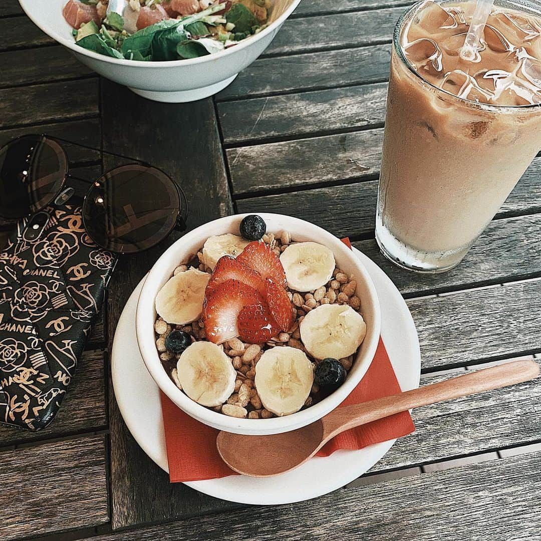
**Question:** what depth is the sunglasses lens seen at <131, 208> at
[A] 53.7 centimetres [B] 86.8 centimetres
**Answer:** A

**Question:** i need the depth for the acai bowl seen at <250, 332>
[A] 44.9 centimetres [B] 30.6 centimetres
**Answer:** A

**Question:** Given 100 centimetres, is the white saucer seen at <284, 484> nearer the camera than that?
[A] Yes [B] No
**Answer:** A

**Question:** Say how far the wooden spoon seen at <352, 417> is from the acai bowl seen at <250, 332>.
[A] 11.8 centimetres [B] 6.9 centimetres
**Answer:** B

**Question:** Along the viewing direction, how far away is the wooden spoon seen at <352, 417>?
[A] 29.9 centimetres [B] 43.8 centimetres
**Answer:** B

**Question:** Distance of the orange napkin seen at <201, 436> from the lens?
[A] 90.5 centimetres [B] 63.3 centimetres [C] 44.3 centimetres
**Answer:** C

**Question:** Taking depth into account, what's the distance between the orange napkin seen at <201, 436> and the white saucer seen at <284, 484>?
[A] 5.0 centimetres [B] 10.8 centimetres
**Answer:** A

